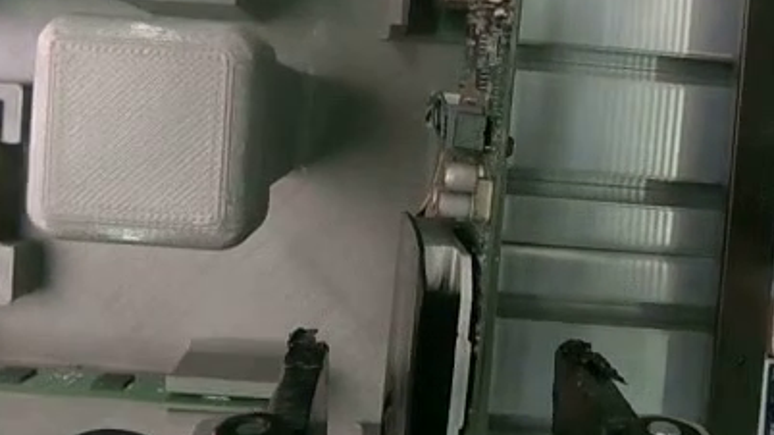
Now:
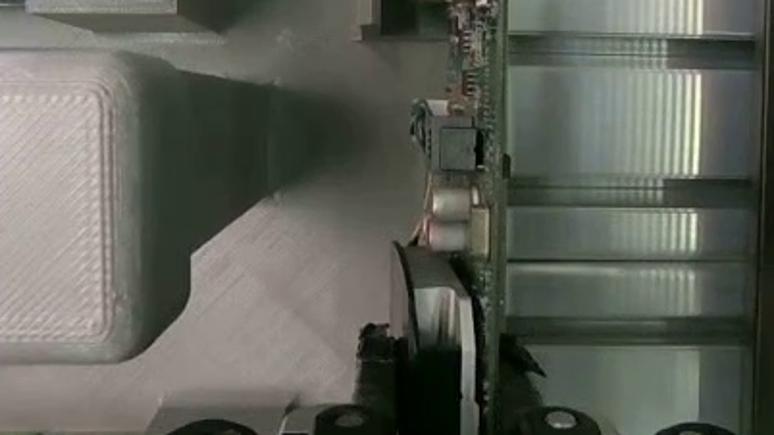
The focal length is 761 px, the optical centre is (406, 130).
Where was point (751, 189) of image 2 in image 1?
[722, 192]
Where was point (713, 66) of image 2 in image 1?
[695, 82]
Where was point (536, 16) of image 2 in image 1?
[542, 28]
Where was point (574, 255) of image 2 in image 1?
[562, 241]
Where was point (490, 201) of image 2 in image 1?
[493, 175]
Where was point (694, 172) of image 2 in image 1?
[672, 174]
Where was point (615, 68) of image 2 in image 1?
[608, 78]
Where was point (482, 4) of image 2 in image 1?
[499, 13]
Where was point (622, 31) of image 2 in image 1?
[617, 46]
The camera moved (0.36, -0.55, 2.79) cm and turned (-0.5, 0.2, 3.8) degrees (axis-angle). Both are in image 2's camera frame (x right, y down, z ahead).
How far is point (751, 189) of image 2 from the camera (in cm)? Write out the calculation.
Match in image 1: (722, 192)
Lens distortion: small
Corrected for the turn = (722, 192) rotated by (0.5, -0.2, -3.8) degrees = (722, 164)
Parallax in x = 722 − 751 = -29 px
Pixels from centre = 722 − 406 = 316 px
Depth = (focal length × move right − pixels from centre × move ahead) ÷ parallax = (761 × 0.36 − 316 × 2.79) ÷ (-29) = (273.96 − 881.64) ÷ (-29) = -607.68 ÷ (-29) = 21.0 cm
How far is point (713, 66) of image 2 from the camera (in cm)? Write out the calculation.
Match in image 1: (695, 82)
Lens distortion: small
Corrected for the turn = (695, 82) rotated by (0.5, -0.2, -3.8) degrees = (688, 56)
Parallax in x = 688 − 713 = -25 px
Pixels from centre = 688 − 406 = 282 px
Depth = (focal length × move right − pixels from centre × move ahead) ÷ parallax = (761 × 0.36 − 282 × 2.79) ÷ (-25) = (273.96 − 786.78) ÷ (-25) = -512.82 ÷ (-25) = 20.5 cm
